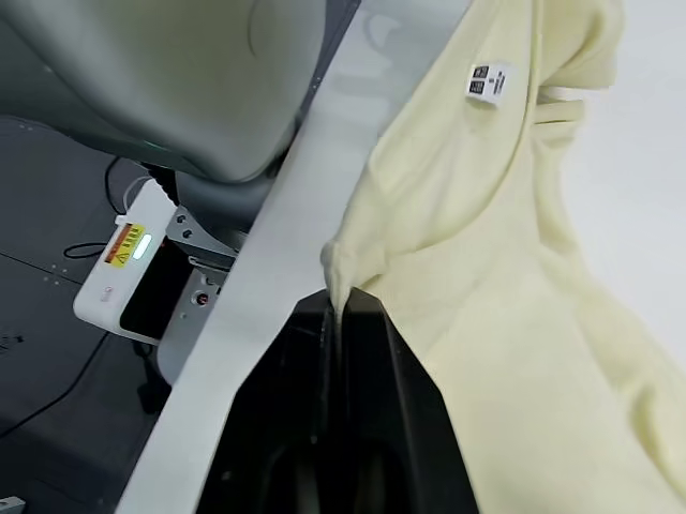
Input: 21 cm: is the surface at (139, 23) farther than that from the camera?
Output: No.
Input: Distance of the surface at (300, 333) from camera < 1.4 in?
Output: No.
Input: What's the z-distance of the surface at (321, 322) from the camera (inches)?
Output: ~2.8 in.
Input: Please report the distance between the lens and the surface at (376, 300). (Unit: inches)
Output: ~3.1 in.
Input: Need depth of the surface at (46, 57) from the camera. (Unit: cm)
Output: ~8.0 cm.
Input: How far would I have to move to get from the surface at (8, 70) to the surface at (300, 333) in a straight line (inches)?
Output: ~4.3 in.
